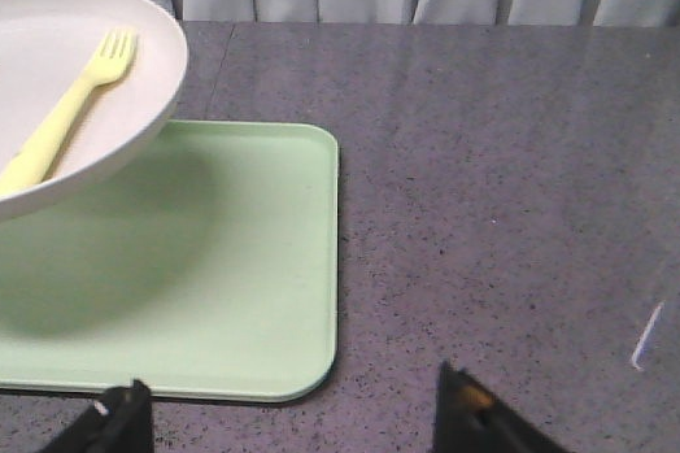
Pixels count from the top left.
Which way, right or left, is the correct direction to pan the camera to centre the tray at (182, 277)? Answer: Left.
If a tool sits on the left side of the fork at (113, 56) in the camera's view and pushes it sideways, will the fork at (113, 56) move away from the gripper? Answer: No.
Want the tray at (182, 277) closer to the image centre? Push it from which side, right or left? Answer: Left.
